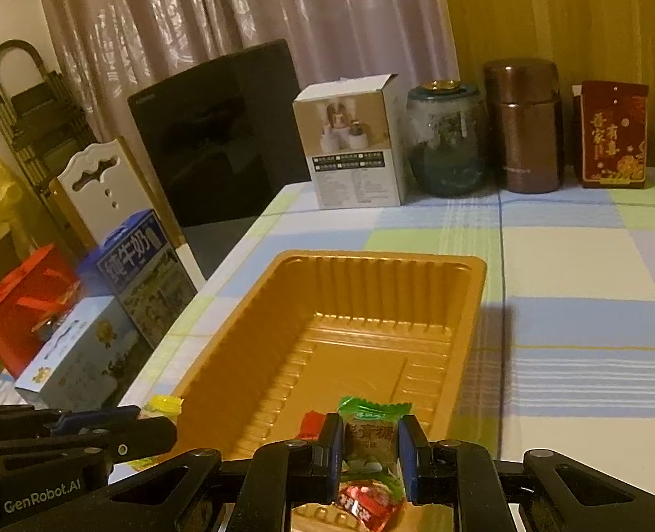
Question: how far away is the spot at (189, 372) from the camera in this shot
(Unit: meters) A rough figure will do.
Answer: Roughly 0.32 m.

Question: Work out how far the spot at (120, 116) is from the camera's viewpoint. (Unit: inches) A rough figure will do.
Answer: Close to 71 in.

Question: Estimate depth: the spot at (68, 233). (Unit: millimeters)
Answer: Looks like 1734 mm.

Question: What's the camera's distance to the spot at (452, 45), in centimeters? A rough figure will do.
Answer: It's roughly 57 cm from the lens.

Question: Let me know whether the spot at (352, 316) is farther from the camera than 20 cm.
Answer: yes

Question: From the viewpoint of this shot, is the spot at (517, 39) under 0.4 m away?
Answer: no

